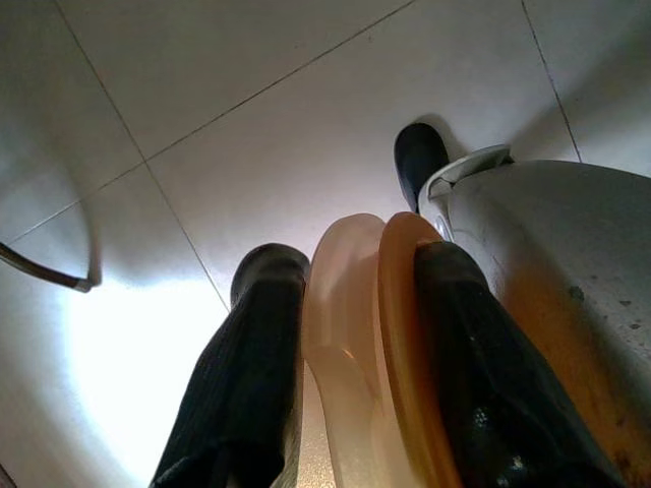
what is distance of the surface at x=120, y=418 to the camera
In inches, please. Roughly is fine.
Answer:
31 inches
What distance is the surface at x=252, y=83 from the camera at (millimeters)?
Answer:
567 millimeters
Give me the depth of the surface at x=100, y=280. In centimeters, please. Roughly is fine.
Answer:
69 centimeters
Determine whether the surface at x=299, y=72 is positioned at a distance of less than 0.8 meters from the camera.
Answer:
Yep
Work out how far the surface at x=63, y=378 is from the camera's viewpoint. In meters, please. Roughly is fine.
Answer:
0.78 meters
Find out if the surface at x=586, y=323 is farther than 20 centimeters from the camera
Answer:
Nope
